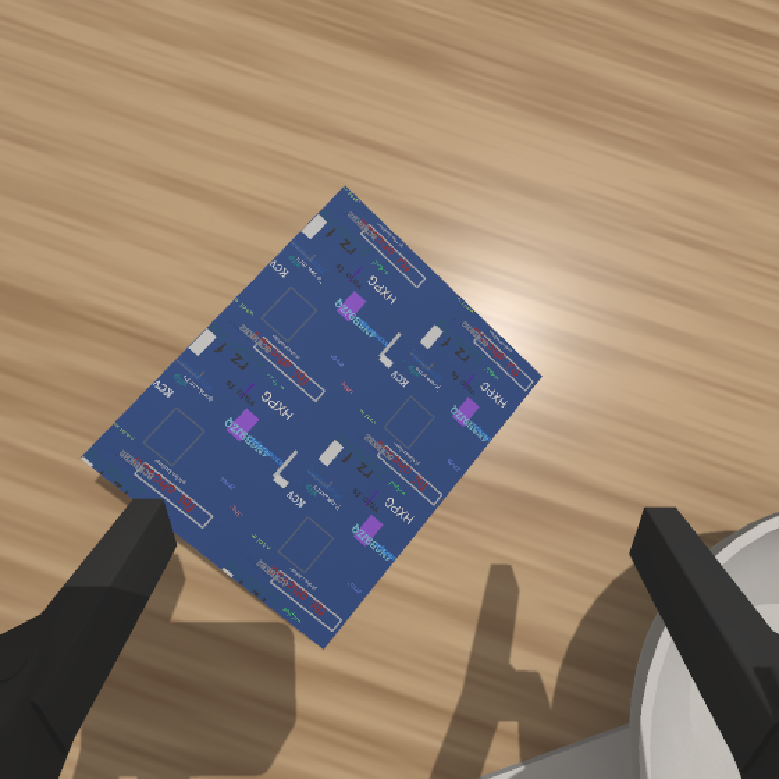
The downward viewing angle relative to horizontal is 79°.
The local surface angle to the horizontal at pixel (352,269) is 13°.
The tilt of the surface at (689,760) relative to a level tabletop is 29°.
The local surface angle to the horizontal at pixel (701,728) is 0°.
